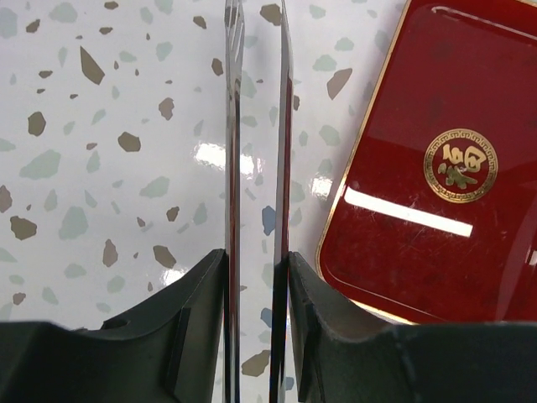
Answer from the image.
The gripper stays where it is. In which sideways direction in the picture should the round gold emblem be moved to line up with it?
left
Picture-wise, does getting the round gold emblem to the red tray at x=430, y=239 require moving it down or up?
down
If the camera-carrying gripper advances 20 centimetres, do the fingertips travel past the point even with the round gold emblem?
yes
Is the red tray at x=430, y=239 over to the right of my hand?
yes
